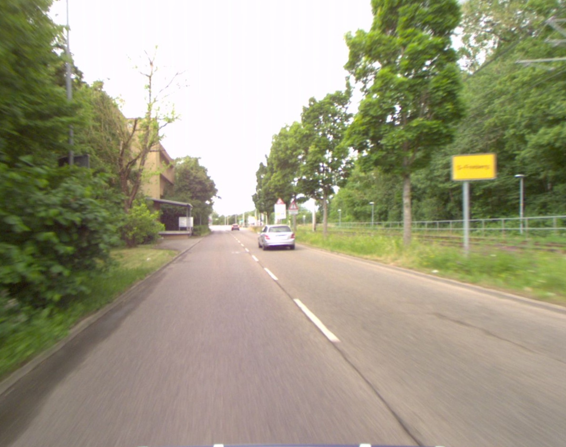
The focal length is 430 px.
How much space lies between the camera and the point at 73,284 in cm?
626

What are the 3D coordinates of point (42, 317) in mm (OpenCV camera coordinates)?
(-4090, 1585, 6772)

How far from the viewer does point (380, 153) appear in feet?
52.3

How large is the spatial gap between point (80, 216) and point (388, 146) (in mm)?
11079

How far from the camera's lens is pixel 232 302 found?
901 cm

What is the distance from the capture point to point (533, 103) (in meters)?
25.3

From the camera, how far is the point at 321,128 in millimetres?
28497

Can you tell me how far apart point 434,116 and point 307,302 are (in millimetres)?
10482

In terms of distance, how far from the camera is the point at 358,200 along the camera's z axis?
219ft

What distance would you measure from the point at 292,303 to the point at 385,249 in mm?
8127

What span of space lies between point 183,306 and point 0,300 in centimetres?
367

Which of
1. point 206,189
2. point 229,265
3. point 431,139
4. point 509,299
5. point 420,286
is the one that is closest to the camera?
point 509,299

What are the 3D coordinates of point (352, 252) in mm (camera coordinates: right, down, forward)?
(2784, 1255, 19252)

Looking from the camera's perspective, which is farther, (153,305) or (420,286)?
(420,286)

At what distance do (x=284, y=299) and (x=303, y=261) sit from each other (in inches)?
327

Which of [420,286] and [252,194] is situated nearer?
[420,286]

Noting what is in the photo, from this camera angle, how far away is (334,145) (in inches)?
1110

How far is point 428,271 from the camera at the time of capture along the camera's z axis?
12.3m

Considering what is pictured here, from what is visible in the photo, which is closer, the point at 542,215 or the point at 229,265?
the point at 229,265

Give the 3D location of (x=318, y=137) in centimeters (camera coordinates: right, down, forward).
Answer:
(198, -549, 2832)

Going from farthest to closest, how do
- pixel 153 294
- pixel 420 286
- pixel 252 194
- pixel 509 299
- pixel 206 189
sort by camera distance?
1. pixel 206 189
2. pixel 252 194
3. pixel 420 286
4. pixel 153 294
5. pixel 509 299

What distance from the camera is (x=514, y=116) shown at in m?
27.1

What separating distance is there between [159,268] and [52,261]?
303 inches
